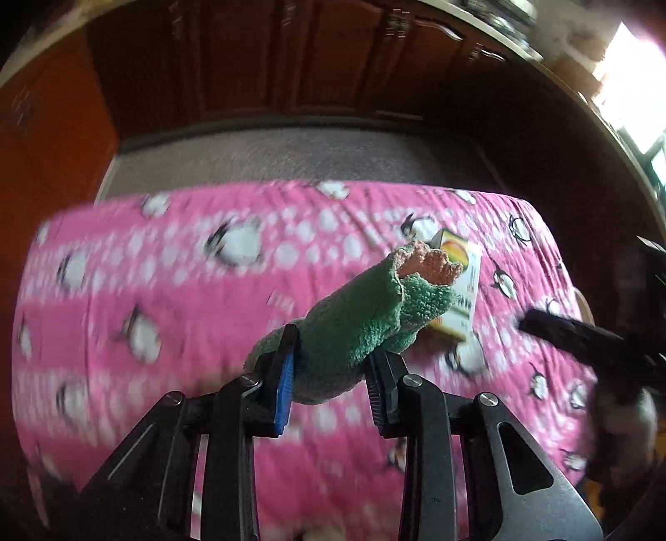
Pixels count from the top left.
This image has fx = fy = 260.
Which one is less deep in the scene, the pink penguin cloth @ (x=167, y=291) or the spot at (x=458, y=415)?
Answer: That would be the spot at (x=458, y=415).
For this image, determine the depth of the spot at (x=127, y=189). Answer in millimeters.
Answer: Around 783 millimetres.
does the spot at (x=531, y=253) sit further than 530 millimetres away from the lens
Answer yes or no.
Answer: no
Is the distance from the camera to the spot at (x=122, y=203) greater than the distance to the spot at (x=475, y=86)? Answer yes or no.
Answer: no
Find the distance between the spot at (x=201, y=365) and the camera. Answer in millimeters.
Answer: Approximately 171 millimetres.
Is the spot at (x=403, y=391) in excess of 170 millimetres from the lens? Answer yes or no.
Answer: no
